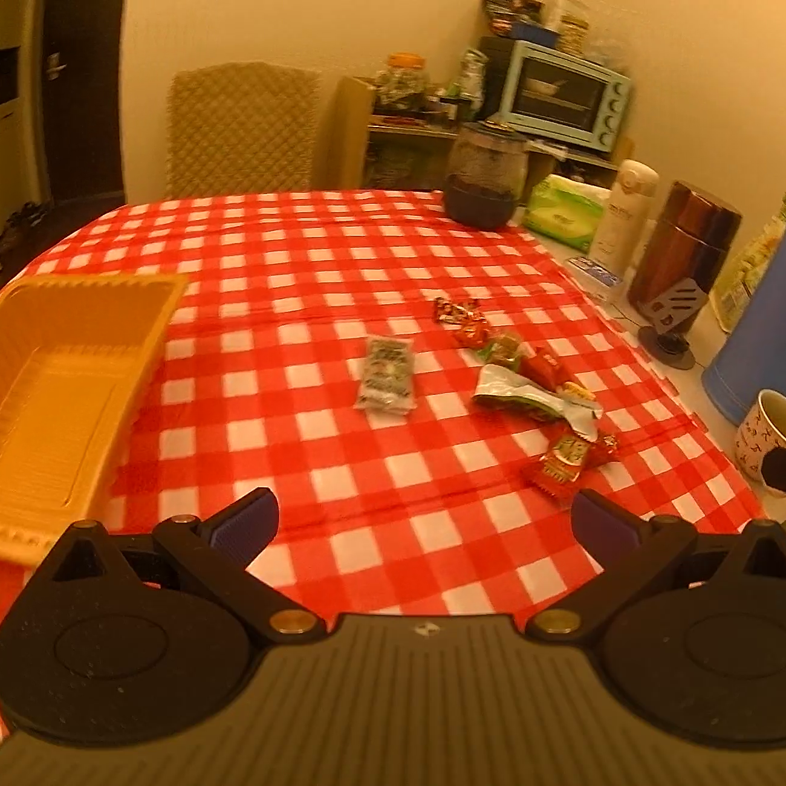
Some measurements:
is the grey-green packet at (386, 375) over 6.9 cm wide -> No.
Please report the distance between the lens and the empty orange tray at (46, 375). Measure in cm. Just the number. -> 31.0
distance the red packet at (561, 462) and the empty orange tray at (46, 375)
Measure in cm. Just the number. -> 46.0
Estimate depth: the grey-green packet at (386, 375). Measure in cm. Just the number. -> 36.6
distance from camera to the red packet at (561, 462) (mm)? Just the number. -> 322
